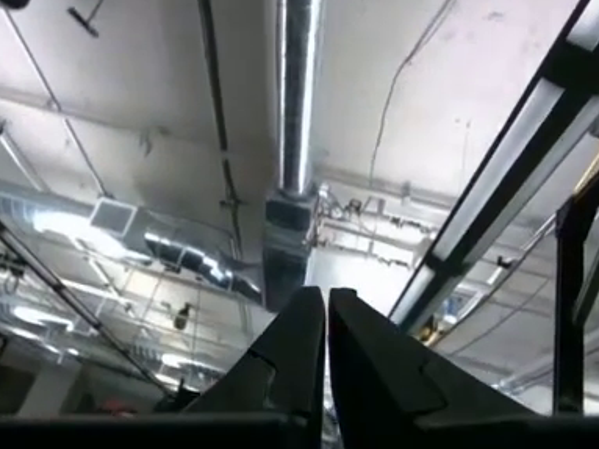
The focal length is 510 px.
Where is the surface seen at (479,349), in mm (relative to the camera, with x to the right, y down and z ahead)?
(1269, 887, 3638)

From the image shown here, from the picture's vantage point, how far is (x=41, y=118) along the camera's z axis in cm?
255.3

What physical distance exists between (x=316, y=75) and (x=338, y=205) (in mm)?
848

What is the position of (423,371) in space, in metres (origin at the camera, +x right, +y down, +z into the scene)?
(0.017, 0.020, 0.069)

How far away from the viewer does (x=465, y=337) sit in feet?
11.538

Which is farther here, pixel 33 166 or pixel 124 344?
pixel 124 344

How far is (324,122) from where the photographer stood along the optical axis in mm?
2075

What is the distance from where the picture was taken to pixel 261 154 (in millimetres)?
2410

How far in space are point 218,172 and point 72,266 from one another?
2204 millimetres

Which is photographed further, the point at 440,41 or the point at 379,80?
the point at 379,80

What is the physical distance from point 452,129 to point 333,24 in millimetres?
621

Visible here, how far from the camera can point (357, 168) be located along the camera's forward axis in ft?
7.482

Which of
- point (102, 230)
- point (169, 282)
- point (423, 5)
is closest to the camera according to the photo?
point (423, 5)

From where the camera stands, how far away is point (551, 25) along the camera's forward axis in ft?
4.880

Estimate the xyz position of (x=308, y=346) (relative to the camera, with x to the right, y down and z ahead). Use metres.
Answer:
(0.001, 0.018, 0.076)

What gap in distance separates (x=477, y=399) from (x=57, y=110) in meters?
2.765

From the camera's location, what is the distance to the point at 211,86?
208.8cm

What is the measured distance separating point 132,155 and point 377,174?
131.9 cm

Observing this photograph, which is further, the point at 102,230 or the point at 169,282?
the point at 169,282

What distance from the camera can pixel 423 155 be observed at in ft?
6.918

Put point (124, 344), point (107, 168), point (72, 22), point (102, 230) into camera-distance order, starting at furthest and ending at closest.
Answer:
point (124, 344) → point (102, 230) → point (107, 168) → point (72, 22)

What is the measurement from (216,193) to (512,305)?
1838 millimetres

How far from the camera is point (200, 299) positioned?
4130mm
